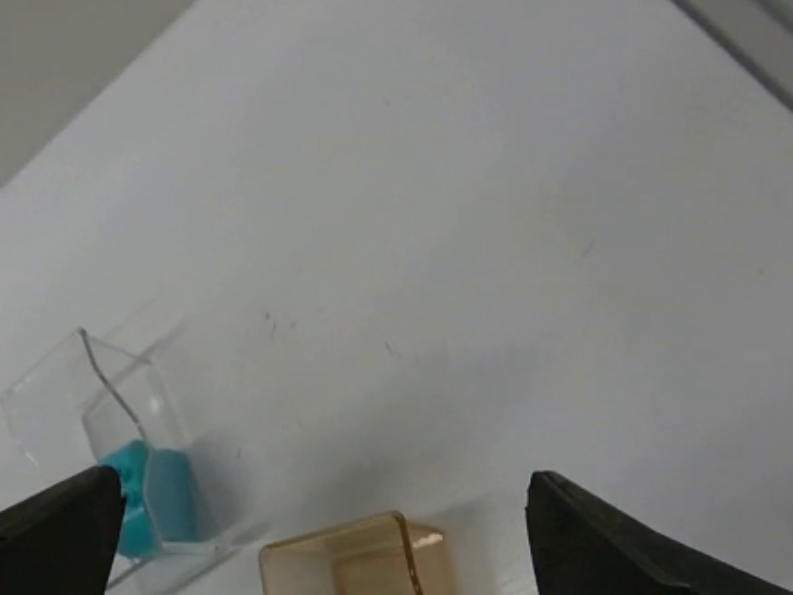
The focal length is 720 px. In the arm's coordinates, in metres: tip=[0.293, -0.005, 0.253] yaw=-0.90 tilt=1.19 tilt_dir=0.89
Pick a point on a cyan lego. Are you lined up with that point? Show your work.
Cyan lego: pixel (158, 489)
Going straight down, the gripper lands at: (574, 548)
Error right in the image ≈ -0.235 m
Error up in the image ≈ 0.038 m
Image right, in the arm's axes = (cos(yaw), sin(yaw)) = (cos(-0.90), sin(-0.90)) = (0.622, -0.783)
Image up, in the arm's axes = (-sin(yaw), cos(yaw)) = (0.783, 0.622)
Move = error right × image right + error up × image up = -0.235 × (0.622, -0.783) + 0.038 × (0.783, 0.622) = (-0.116, 0.208) m
New position = tip + move = (0.293, -0.005) + (-0.116, 0.208) = (0.177, 0.203) m
Length of the move = √((-0.116)² + 0.208²) = 0.238 m
Lined up (within 0.02 m)? 0.238 ≥ 0.02, so no
